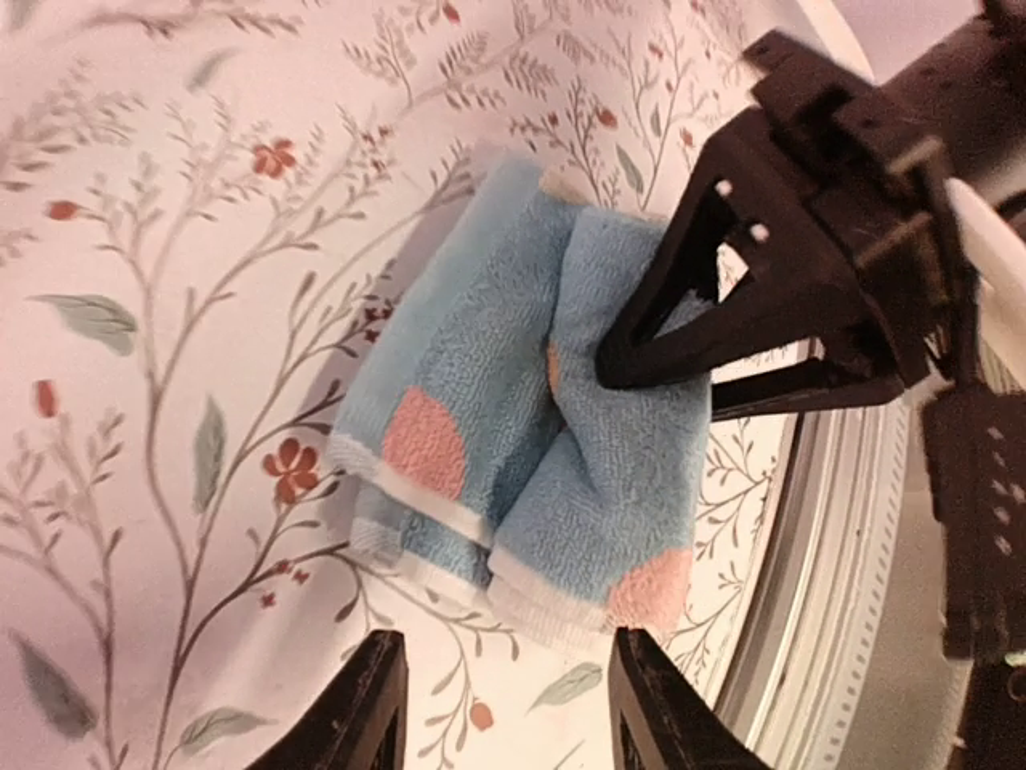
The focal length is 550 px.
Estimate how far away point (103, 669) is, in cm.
9.3
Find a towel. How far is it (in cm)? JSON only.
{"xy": [481, 417], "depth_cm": 14.3}
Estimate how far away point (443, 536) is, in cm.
13.5
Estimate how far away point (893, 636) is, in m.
0.296
